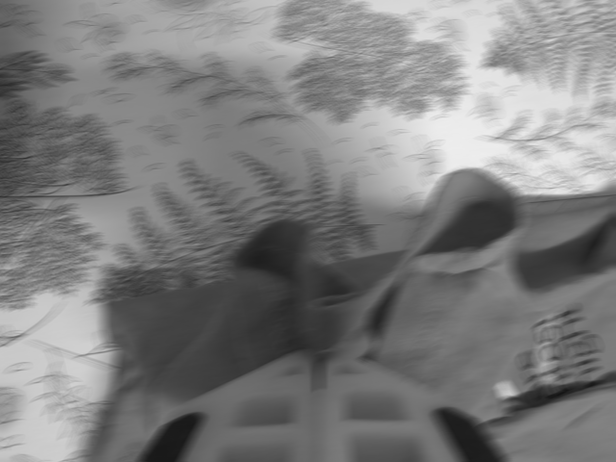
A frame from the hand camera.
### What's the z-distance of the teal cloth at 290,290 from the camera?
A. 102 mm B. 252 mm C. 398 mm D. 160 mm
A

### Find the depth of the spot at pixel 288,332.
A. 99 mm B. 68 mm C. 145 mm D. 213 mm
A

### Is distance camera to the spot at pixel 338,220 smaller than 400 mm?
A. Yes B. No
A

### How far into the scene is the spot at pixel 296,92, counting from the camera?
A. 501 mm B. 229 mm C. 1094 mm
B

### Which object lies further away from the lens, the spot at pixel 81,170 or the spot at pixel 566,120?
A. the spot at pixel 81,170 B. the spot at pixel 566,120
B

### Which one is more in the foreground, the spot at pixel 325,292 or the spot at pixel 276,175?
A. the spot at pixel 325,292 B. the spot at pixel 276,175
A

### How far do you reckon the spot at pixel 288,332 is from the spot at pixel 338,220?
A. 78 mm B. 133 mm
B

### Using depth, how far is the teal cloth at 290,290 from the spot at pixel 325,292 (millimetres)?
10 mm.

